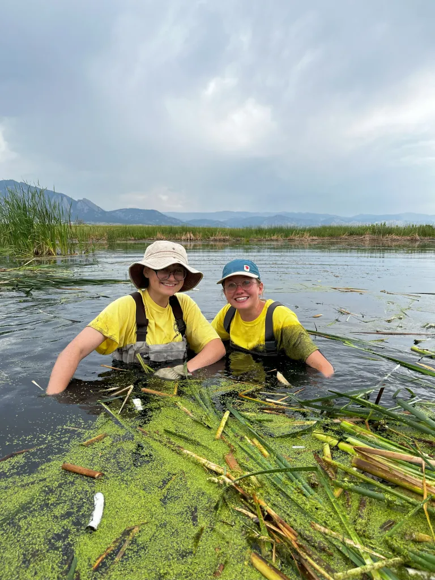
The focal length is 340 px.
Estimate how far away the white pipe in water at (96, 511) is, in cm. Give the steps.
Edges: (101, 492), (92, 530)
True size ~ 19.8 cm
Apparent size = sqrt((101 - 92)**2 + (530 - 492)**2) = 39 px
Distance = focal length * true size / apparent size = 340 * 19.8 / 39 = 172.6 cm
